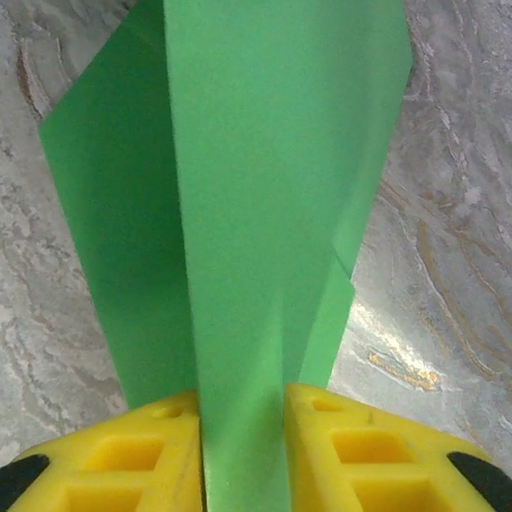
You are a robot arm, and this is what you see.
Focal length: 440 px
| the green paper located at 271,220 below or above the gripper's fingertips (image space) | Above. |
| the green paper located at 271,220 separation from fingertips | 4 cm. |
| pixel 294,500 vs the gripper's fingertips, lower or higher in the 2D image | Lower. |
